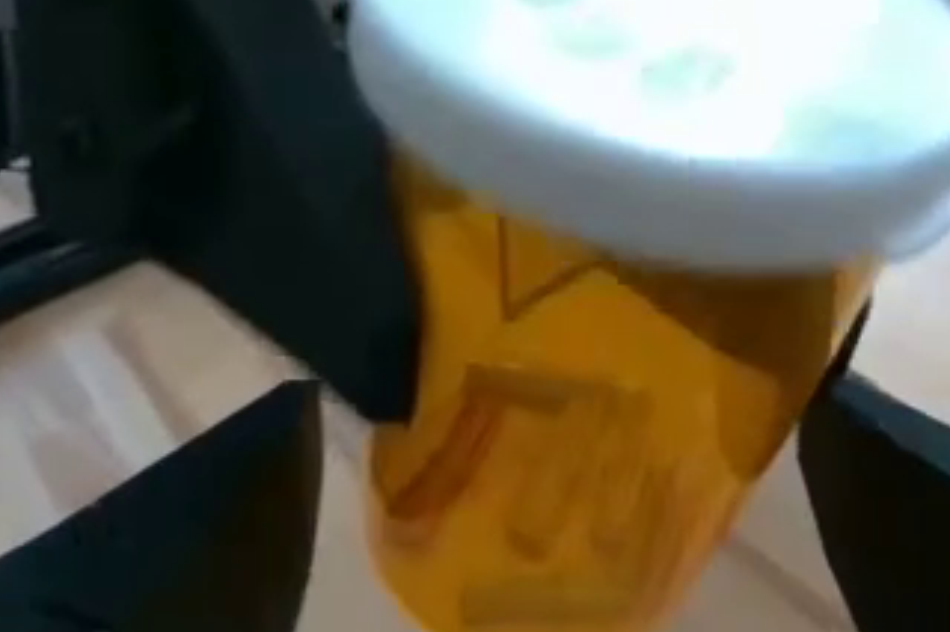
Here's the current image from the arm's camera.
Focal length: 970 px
- distance, fingertips to the matt white plastic cap at (627, 81) (inches): 2.3
